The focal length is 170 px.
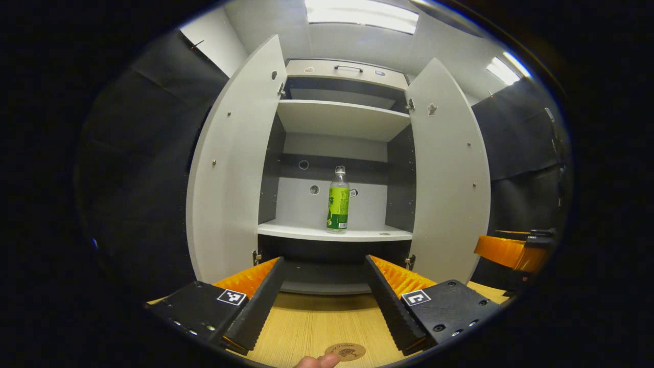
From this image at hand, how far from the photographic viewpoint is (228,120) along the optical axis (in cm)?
20.2

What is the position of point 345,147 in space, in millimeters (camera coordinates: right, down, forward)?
(64, -193, 691)

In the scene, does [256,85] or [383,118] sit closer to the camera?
[256,85]

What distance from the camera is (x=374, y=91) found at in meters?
0.521

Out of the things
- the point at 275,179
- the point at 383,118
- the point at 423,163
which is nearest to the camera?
the point at 423,163

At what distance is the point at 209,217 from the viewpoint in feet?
0.597

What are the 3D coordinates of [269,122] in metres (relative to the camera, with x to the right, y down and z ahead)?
(-0.165, -0.198, 0.397)

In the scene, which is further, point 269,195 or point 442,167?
point 269,195

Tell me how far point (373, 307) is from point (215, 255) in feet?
1.882

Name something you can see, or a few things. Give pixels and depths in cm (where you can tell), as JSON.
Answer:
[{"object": "white cabinet", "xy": [334, 232], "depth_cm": 45.0}, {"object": "green label", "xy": [337, 200], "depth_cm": 44.6}, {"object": "round brown coaster", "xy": [345, 351]}]

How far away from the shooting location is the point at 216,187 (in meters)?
0.201

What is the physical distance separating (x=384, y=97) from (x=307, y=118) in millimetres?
329

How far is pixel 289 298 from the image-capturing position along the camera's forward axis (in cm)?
47.2

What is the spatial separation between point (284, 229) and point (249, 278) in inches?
14.01

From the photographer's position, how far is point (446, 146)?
313 mm

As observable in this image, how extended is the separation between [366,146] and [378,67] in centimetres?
41.6

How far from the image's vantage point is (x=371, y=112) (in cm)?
47.6

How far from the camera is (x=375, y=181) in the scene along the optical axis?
693mm
